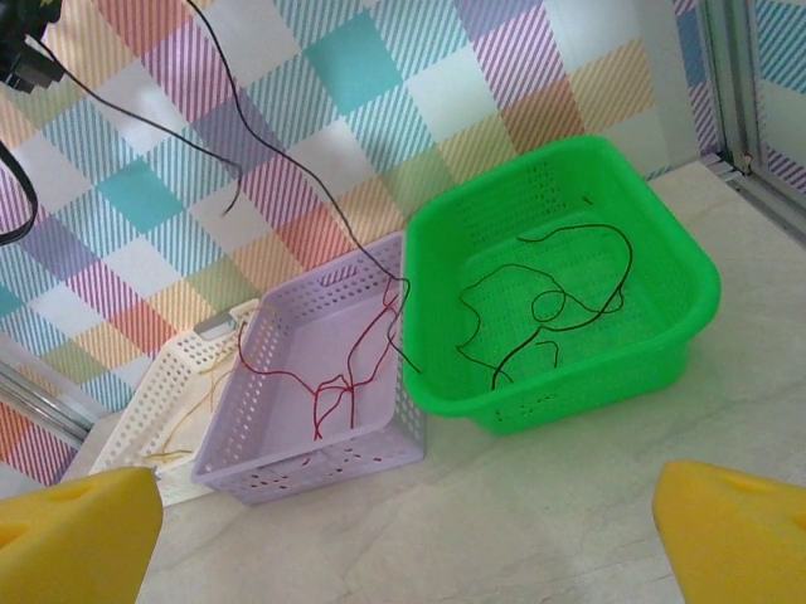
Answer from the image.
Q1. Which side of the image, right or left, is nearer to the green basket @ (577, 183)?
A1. Right.

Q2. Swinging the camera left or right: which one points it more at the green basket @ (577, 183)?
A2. Right.

